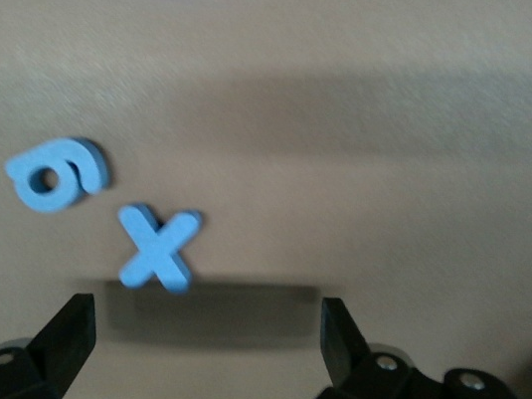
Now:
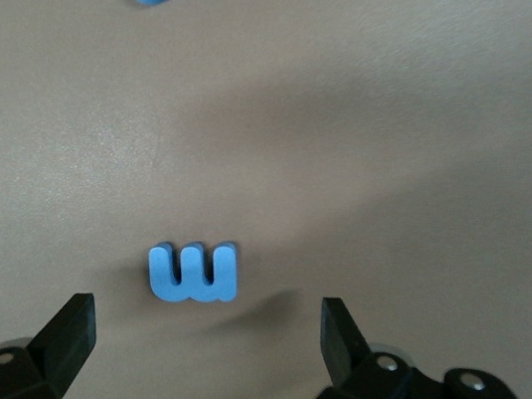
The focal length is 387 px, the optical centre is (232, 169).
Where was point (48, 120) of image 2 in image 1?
out of view
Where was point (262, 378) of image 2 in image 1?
out of view
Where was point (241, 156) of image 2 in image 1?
[90, 369]
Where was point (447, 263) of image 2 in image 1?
out of view
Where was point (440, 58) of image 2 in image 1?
[309, 356]
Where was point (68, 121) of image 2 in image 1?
out of view
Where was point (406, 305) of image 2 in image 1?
out of view
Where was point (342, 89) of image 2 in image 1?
[206, 349]
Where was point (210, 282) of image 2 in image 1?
out of view
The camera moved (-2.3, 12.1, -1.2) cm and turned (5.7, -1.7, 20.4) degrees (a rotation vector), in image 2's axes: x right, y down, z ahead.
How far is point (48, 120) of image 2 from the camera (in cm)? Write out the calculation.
Match in image 1: out of view, so can't triangulate
Depth by eye ≈ 16.6 cm
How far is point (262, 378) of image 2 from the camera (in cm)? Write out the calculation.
Match in image 1: out of view, so can't triangulate
Depth by eye ≈ 17.5 cm
